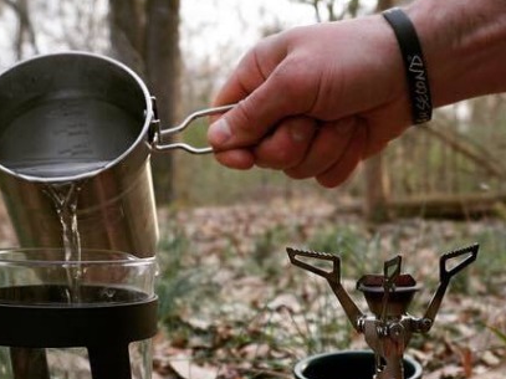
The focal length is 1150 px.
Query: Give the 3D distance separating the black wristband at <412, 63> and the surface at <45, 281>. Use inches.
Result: ~10.5 inches
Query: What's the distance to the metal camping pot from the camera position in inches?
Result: ~28.4 inches
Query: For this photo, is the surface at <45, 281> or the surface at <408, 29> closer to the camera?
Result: The surface at <45, 281>
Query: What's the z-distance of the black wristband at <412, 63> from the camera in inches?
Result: ~27.9 inches
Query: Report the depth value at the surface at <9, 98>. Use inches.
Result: ~28.4 inches
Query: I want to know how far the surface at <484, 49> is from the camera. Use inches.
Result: ~28.2 inches
